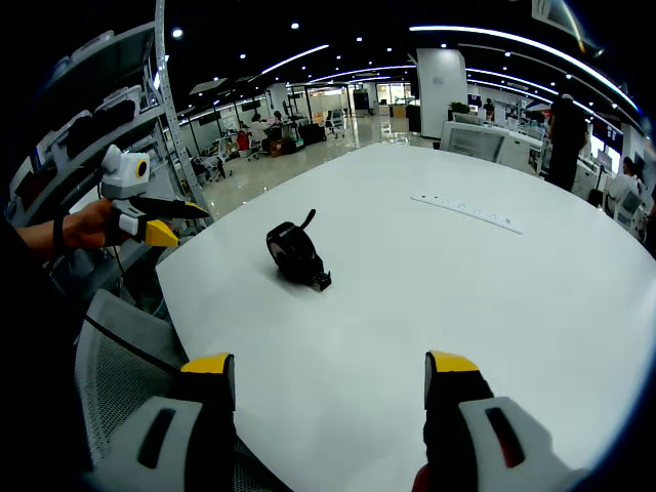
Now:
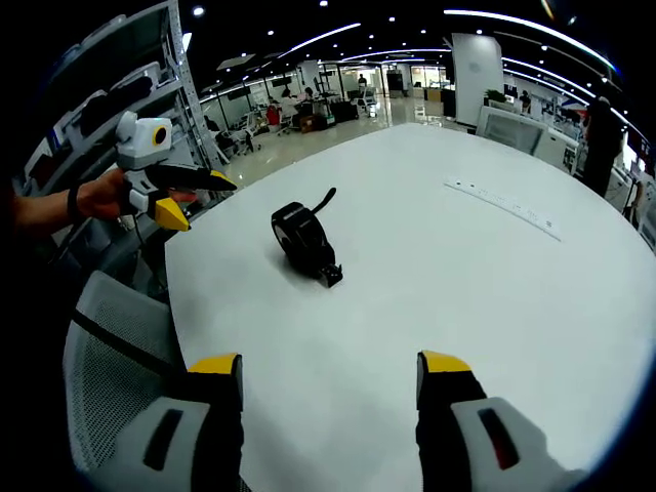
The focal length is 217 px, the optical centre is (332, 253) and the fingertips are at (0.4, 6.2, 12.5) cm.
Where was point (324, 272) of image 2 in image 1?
[315, 279]
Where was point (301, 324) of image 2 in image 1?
[297, 328]
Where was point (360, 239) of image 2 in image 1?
[343, 251]
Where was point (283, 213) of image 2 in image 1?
[278, 231]
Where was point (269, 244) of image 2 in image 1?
[260, 259]
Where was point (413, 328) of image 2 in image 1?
[403, 329]
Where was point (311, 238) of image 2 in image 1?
[304, 251]
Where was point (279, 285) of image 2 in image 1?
[273, 294]
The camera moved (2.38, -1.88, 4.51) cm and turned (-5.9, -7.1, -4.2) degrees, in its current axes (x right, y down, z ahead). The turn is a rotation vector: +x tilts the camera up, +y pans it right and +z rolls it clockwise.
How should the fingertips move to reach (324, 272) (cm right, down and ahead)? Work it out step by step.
Same point in image 1: (315, 279)
Lens distortion: small
With the camera's turn undone = (315, 279) rotated by (5.9, 7.1, 4.2) degrees = (341, 256)
Parallax in x = 341 − 324 = 17 px
Pixels from centre = 341 − 332 = 9 px
Depth = (focal length × move right − pixels from centre × move ahead) ÷ parallax = (217 × 2.38 − 9 × 4.51) ÷ 17 = (516.46 − 40.59) ÷ 17 = 475.87 ÷ 17 = 28.0 cm
Right of the camera = (x − centre x) × depth ÷ focal length = (324 − 332) × 28.0 ÷ 217 = -1.0 cm
Down from the camera = (y − centre y) × depth ÷ focal length = (272 − 253) × 28.0 ÷ 217 = 2.5 cm
Offset = (right, down, depth) − fingertips = (-1.0, 2.5, 28.0) − (0.4, 6.2, 12.5) = (-1.4, -3.7, 15.5) cm
Between the fingers? no
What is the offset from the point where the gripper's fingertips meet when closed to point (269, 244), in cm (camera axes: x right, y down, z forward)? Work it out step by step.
Same point in image 1: (260, 259)
Lens distortion: small
With the camera's turn undone = (260, 259) rotated by (5.9, 7.1, 4.2) degrees = (289, 233)
Parallax in x = 289 − 269 = 20 px
Pixels from centre = 289 − 332 = -43 px
Depth = (focal length × move right − pixels from centre × move ahead) ÷ parallax = (217 × 2.38 − (-43) × 4.51) ÷ 20 = (516.46 − (-193.93)) ÷ 20 = 710.39 ÷ 20 = 35.5 cm
Right of the camera ≈ -10.6 cm
Down from the camera ≈ -1.6 cm
Offset = (right, down, depth) − fingertips = (-10.6, -1.6, 35.5) − (0.4, 6.2, 12.5) = (-11.0, -7.8, 23.0) cm
Between the fingers? no
